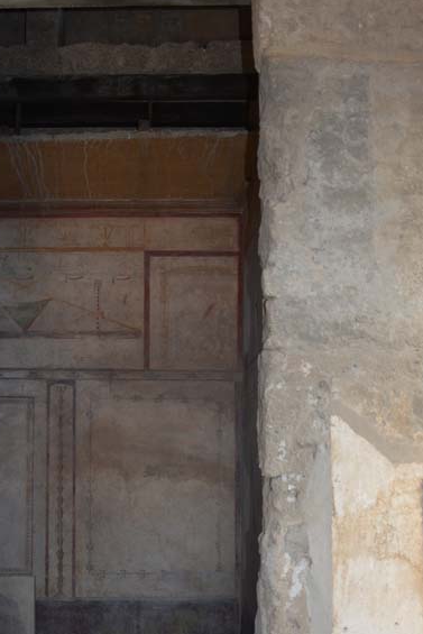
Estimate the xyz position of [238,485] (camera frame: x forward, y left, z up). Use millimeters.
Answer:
(4961, -150, -926)

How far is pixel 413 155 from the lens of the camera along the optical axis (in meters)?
2.40

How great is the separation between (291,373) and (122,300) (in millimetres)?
2880

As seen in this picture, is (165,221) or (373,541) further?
(165,221)

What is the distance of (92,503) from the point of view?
4912 millimetres

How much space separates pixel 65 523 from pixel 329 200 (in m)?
3.09

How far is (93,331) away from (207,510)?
117cm

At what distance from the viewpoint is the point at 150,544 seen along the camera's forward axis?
490 centimetres

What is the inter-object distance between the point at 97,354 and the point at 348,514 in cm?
298

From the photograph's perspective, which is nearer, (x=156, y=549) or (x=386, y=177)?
(x=386, y=177)

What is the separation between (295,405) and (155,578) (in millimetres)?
2904

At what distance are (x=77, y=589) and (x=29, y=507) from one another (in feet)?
1.72

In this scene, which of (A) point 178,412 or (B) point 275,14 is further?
(A) point 178,412

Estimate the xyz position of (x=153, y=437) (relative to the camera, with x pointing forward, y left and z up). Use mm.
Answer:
(4999, 323, -665)

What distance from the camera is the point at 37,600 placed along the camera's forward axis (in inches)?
190

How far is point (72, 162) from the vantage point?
5.01 m

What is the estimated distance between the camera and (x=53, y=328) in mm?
5041

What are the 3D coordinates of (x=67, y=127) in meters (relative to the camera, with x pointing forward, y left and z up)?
(4.91, 0.77, 1.00)

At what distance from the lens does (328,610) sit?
87.4 inches

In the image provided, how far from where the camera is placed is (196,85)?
4.55 meters

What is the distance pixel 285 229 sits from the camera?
92.7 inches
